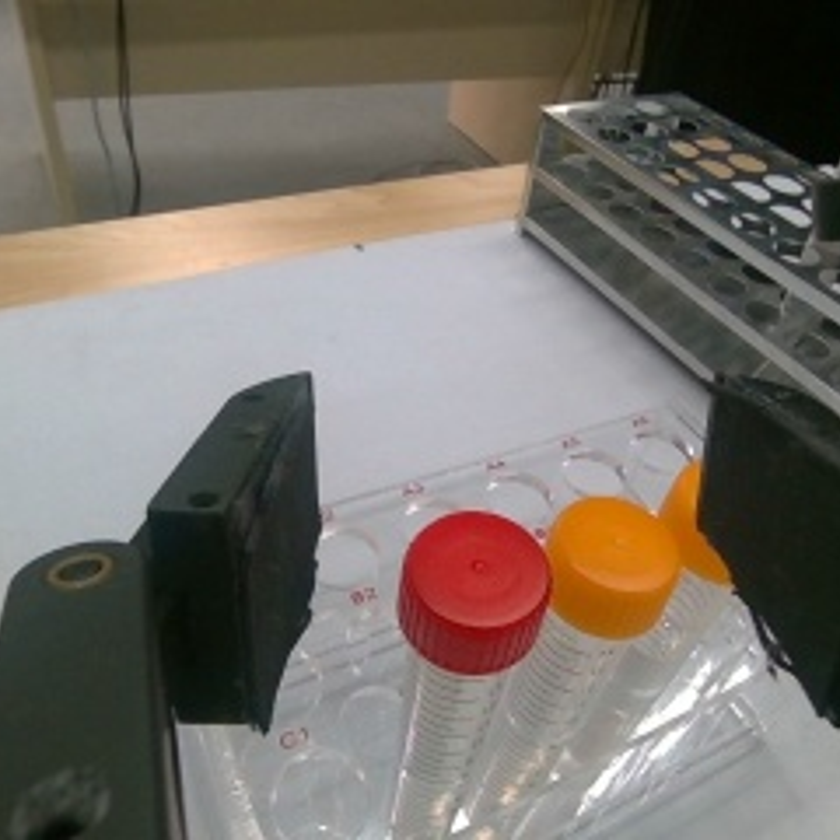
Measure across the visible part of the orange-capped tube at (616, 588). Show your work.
Physical size ≈ 2.2 cm
Edges: (616, 498), (616, 638)
Size in the image = 638 - 498 = 140 px
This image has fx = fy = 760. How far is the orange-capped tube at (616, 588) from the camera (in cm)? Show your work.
Depth = focal length * physical size / size in the image = 760 * 2.2 / 140 = 11.9 cm
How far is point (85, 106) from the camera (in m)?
1.484
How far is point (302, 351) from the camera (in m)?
0.337
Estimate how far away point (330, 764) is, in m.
0.139
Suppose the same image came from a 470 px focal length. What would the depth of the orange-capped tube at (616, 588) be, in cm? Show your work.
Depth = focal length * physical size / size in the image = 470 * 2.2 / 140 = 7.4 cm
